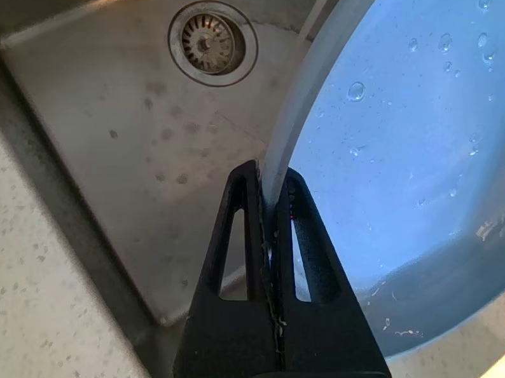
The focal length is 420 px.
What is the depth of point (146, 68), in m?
0.515
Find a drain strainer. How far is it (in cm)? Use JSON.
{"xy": [211, 34], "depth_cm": 54.3}
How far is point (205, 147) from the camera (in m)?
0.518
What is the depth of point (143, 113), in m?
0.505
